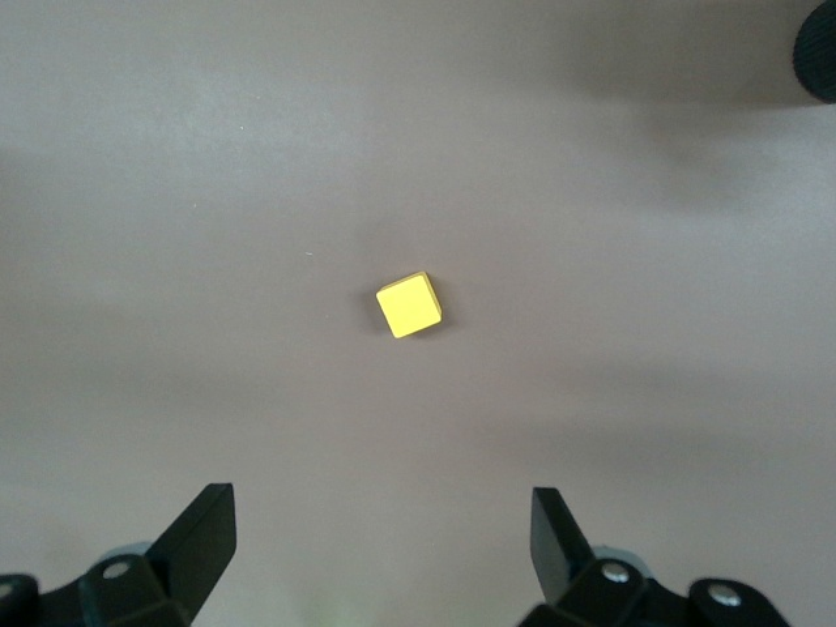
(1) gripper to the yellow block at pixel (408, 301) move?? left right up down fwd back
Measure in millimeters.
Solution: I'd say 1 millimeter to the right, 36 millimeters up and 333 millimeters forward.
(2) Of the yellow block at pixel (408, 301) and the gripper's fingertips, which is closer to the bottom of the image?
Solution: The gripper's fingertips are closer to the bottom edge than the yellow block at pixel (408, 301).
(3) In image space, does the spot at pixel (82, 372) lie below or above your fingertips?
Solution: The spot at pixel (82, 372) appears above the fingertips in the photo.
